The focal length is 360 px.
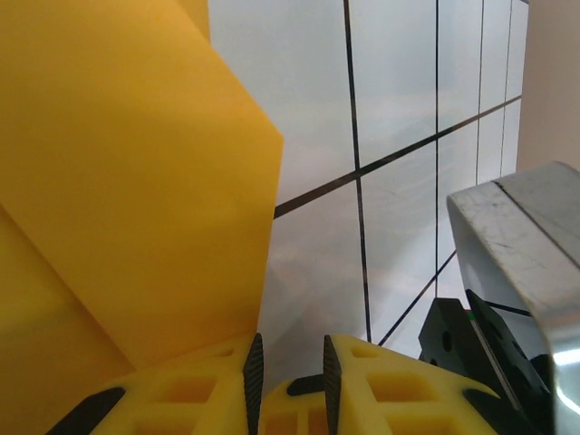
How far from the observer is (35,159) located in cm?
6.7

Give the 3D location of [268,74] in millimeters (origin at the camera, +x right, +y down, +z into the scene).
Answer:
(-6, -45, 111)

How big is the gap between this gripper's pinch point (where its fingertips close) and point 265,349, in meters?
0.04

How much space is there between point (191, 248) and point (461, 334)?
3.56 inches

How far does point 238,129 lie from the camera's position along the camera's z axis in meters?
0.10

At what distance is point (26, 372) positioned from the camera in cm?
7.1

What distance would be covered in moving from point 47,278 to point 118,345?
0.02 metres

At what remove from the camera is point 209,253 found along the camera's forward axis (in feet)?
0.33

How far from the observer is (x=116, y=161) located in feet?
0.26

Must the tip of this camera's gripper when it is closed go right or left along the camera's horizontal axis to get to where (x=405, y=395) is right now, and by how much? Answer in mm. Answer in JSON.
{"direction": "right", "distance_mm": 22}

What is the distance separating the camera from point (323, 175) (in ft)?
0.46

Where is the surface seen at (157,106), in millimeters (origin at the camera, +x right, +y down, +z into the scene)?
(-31, -26, 83)

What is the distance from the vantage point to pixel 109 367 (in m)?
0.08

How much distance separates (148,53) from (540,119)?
0.57 m

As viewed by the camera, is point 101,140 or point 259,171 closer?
point 101,140

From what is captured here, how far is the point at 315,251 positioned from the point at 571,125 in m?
0.52

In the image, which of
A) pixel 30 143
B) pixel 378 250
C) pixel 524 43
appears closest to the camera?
pixel 30 143

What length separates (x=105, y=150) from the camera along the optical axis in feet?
0.25

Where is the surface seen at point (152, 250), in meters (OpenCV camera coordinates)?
(-0.033, 0.007, 0.086)

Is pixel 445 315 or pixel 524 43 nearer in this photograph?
pixel 445 315

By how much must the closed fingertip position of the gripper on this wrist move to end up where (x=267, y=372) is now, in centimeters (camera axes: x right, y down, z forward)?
(-0.9, 2.1, 3.5)

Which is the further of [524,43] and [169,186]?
[524,43]

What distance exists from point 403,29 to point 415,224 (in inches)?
4.24

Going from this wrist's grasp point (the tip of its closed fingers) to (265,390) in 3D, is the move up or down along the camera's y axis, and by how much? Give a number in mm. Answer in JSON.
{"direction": "down", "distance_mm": 27}

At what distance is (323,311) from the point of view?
0.15 meters

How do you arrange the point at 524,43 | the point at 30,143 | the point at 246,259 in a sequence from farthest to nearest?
the point at 524,43
the point at 246,259
the point at 30,143

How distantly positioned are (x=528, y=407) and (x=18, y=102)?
0.470 ft
